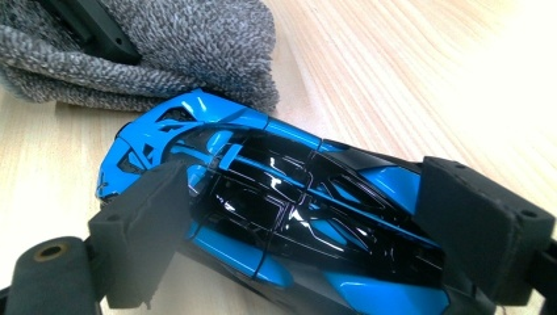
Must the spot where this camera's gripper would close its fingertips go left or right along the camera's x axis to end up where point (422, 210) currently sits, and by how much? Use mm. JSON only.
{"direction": "right", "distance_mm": 34}

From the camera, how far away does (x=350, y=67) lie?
182 millimetres

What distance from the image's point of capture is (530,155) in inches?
5.71

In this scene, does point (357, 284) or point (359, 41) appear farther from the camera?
point (359, 41)

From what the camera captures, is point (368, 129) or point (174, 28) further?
point (368, 129)

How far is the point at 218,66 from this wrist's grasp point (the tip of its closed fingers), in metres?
0.06

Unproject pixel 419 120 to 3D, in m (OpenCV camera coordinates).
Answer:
(0.079, -0.021, 0.158)

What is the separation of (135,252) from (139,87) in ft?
0.32

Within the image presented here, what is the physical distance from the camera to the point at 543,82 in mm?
175

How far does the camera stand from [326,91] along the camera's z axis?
0.17 meters

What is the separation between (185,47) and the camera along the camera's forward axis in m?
0.12

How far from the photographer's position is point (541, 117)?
0.16m

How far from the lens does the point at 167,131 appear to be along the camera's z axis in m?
0.11

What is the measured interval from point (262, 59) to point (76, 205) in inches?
4.22

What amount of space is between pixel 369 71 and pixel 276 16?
86 mm

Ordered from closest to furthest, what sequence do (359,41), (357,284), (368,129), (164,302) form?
(357,284) < (164,302) < (368,129) < (359,41)

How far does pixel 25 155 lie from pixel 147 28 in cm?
9.3

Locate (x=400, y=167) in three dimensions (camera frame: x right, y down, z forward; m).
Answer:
(0.040, 0.003, 0.094)

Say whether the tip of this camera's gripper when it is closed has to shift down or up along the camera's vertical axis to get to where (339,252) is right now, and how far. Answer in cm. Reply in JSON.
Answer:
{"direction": "down", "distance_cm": 2.0}

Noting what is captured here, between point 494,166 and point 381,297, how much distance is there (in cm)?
11.0

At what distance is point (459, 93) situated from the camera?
16.9 centimetres

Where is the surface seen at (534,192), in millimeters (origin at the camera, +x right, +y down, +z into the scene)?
(121, 17, 134)

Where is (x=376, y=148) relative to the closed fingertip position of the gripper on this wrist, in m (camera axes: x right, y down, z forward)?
(0.042, -0.011, 0.035)

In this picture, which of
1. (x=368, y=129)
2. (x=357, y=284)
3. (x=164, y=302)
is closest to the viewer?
(x=357, y=284)

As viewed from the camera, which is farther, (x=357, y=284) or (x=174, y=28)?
(x=174, y=28)

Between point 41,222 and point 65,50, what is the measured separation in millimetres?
78

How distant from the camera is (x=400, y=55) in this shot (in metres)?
0.19
